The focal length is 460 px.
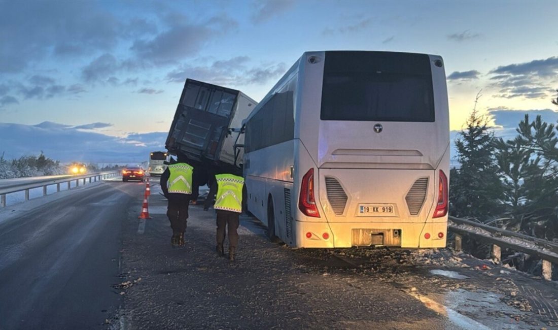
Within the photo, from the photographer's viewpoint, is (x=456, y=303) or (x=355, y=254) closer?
(x=456, y=303)

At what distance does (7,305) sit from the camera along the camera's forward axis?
18.1ft

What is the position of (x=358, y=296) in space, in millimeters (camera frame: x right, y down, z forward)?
(1037, 1702, 5996)

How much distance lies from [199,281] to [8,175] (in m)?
47.7

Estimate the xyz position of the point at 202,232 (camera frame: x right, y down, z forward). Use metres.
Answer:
(-1.92, 1.71, 11.64)

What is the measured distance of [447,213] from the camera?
7.52 metres

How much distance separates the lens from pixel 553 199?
53.6ft

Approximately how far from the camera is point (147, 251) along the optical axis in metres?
8.98

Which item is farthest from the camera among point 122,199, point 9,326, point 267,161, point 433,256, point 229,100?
point 122,199

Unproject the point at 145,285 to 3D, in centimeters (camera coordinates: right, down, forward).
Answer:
(-187, 168, 646)

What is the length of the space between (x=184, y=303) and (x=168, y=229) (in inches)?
259

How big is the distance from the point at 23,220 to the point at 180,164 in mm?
7020

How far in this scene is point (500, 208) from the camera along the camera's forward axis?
20297 mm

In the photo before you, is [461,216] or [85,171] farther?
[85,171]

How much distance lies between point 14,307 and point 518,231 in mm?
15565

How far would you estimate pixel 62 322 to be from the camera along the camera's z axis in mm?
4941

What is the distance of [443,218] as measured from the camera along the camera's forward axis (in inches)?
291

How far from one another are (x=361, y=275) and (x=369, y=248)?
1324mm

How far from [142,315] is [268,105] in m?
6.38

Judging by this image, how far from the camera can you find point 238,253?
29.5ft

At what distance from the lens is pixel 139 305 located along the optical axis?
5.48 metres

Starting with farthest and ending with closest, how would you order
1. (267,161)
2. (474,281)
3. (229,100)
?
(229,100), (267,161), (474,281)

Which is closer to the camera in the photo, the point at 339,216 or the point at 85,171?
the point at 339,216
